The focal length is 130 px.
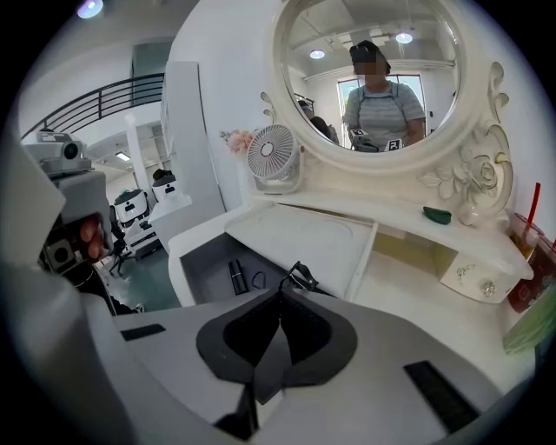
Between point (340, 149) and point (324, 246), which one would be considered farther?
point (340, 149)

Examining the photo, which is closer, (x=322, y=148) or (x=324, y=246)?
(x=324, y=246)

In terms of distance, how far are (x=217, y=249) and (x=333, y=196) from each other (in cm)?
28.1

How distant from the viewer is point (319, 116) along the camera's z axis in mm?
287

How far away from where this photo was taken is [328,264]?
141mm

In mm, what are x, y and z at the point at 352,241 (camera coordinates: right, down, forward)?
(100, 24, 168)

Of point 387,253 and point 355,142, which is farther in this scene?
point 355,142

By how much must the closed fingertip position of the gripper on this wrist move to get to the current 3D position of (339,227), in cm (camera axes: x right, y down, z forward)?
(10.3, -4.8, 9.6)

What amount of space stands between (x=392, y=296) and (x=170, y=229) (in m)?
1.237

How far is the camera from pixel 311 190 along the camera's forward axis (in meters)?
0.350

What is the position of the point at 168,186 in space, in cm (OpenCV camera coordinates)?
(-194.1, -65.7, 183.2)

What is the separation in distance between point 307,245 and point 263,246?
6.5cm

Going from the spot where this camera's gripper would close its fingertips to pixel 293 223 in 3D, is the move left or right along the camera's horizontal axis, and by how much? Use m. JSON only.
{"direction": "right", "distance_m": 0.031}

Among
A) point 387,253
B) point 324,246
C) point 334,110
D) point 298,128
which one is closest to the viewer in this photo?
point 324,246

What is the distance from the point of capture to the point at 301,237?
19.6cm

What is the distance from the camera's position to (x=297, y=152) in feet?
0.929

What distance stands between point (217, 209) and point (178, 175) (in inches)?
31.93

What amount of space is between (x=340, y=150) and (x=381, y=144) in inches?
3.85

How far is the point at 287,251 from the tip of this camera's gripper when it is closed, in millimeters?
71

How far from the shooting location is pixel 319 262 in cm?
14.6

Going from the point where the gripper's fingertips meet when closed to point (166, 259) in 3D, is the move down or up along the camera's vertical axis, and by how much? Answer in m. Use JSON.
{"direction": "down", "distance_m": 0.455}

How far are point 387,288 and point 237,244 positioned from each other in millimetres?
298

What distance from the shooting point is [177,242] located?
378mm

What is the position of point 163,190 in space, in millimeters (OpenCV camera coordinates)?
(-2010, -574, 1782)

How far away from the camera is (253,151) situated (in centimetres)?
33.6

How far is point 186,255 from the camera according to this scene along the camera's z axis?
20.6 cm

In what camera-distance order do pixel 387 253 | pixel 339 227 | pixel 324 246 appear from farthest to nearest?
pixel 387 253 → pixel 339 227 → pixel 324 246
